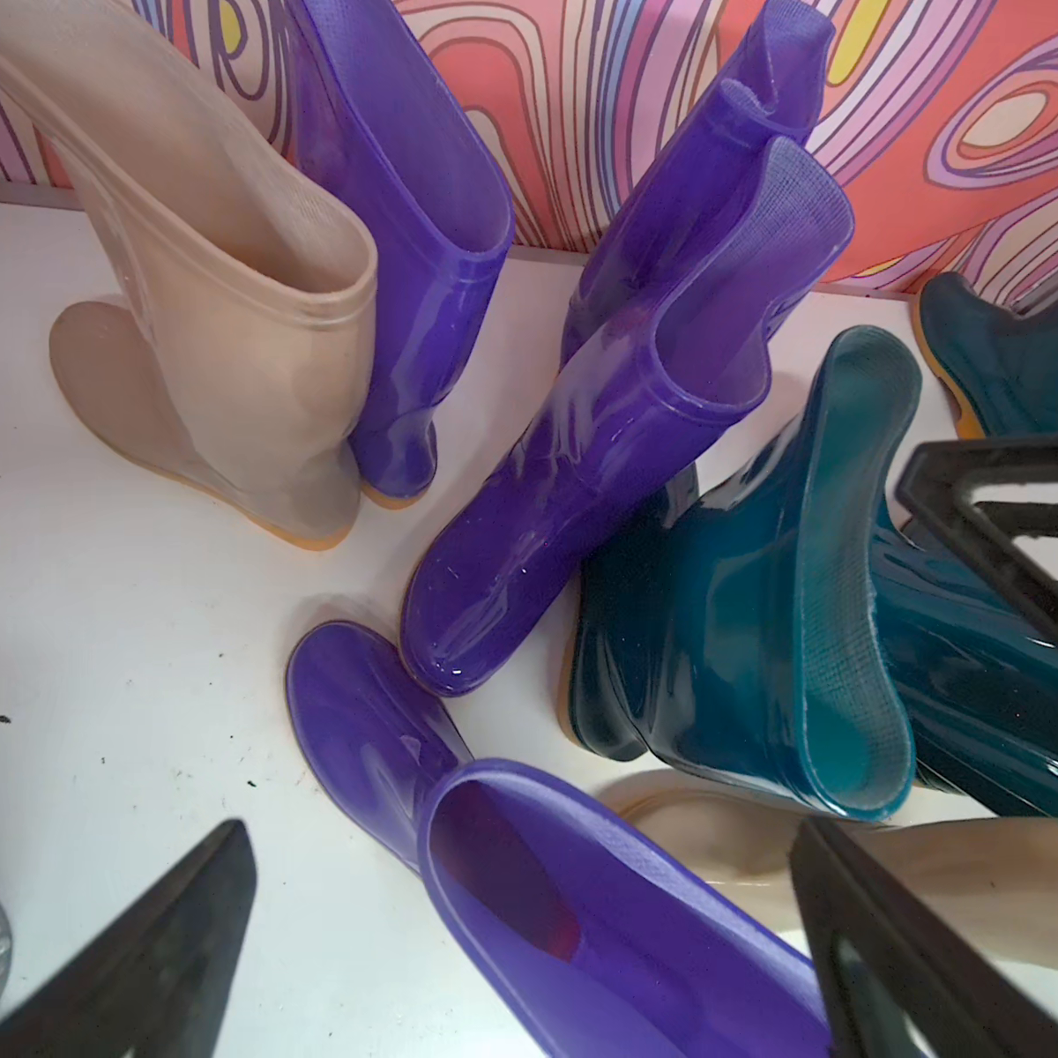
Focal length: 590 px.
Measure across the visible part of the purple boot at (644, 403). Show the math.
Physical span ≈ 33.6 cm
Endpoints: (407, 664), (840, 189)
Span in pixels = √((840 − 407)² + (664 − 189)²) = 643 px
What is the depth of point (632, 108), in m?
0.51
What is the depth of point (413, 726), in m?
0.34
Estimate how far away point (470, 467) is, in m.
0.48
